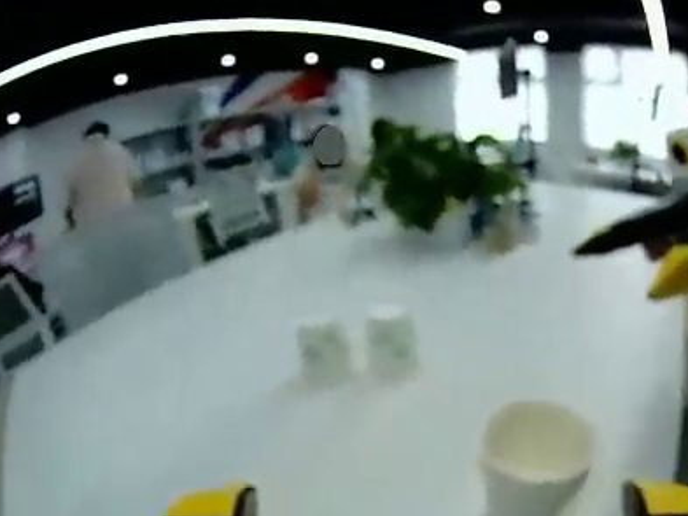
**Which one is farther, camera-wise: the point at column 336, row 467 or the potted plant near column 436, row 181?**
The potted plant near column 436, row 181

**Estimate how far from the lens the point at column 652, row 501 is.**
5.8 centimeters

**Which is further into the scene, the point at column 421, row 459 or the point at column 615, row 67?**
The point at column 615, row 67

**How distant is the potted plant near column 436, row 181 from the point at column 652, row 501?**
76.8 centimeters

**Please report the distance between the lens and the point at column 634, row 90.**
361.6 centimeters

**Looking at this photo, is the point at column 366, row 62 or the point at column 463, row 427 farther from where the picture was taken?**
The point at column 366, row 62

